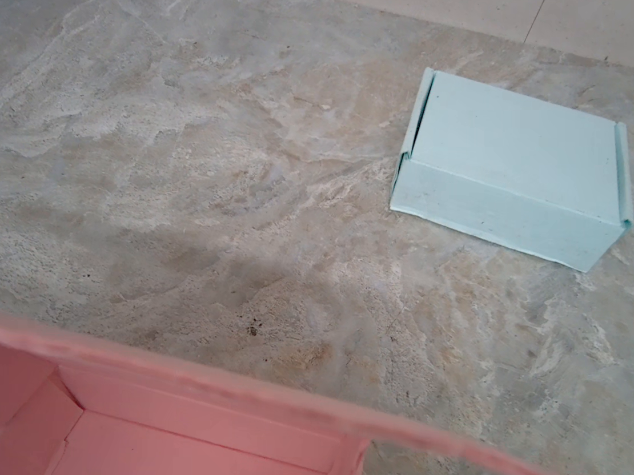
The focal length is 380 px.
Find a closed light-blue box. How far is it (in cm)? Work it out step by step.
Pixel: (514, 170)
Edges: (404, 138), (632, 206)
Size in the image = √((632 − 404)² + (206 − 138)²) = 238 px
True size ≈ 15.7 cm
Distance from the camera = focal length × true size ÷ size in the image = 380 × 15.7 ÷ 238 = 25.1 cm
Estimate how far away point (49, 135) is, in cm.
30.8
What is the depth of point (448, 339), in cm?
24.9
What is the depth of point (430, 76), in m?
0.307
